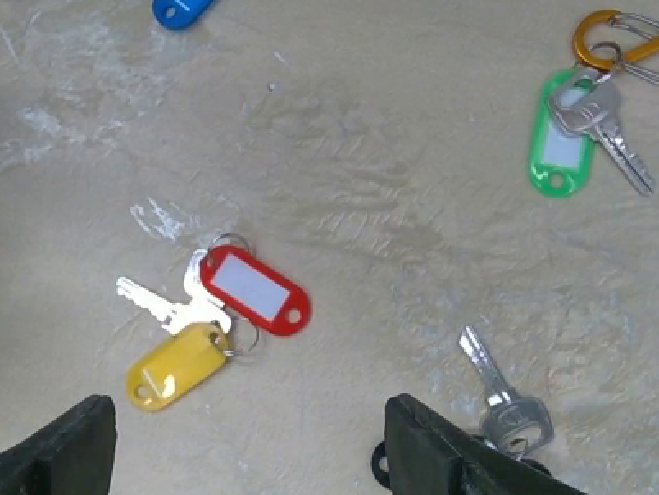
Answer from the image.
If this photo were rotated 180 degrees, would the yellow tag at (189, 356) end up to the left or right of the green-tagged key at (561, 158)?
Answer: Right.
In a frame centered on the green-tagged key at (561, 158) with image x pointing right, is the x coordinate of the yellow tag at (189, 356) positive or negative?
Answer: Negative.
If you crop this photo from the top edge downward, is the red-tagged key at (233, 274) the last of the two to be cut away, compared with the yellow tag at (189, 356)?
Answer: No.
